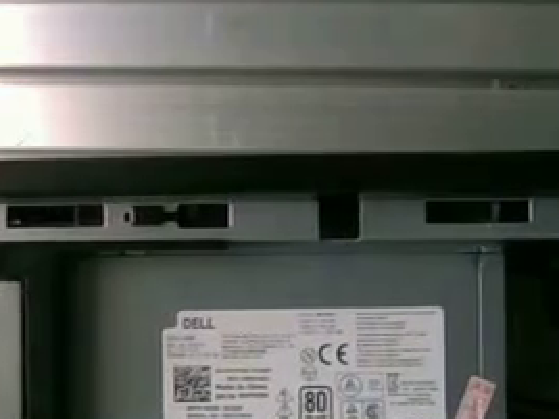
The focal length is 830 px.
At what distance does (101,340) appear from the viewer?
0.752 ft

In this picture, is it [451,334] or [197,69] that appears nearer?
[451,334]

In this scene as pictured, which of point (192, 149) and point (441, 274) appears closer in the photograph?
point (441, 274)

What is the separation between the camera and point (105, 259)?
9.11 inches

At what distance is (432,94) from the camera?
0.389m

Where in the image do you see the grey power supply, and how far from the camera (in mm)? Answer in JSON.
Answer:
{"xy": [272, 384], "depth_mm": 225}

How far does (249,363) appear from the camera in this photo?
226mm

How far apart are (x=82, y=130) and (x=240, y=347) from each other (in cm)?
20.8

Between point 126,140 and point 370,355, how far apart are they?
21.3 cm

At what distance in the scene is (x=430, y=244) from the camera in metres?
0.225

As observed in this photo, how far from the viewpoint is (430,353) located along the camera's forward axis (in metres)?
0.222

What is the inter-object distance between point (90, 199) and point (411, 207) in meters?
0.086

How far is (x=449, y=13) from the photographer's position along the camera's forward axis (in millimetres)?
393

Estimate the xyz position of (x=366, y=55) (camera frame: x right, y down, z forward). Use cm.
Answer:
(4.0, -7.1, 39.4)

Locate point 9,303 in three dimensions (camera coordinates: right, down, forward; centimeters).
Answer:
(-7.2, 2.5, 21.9)

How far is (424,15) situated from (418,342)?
214mm

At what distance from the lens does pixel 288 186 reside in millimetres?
219

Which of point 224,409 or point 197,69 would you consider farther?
point 197,69
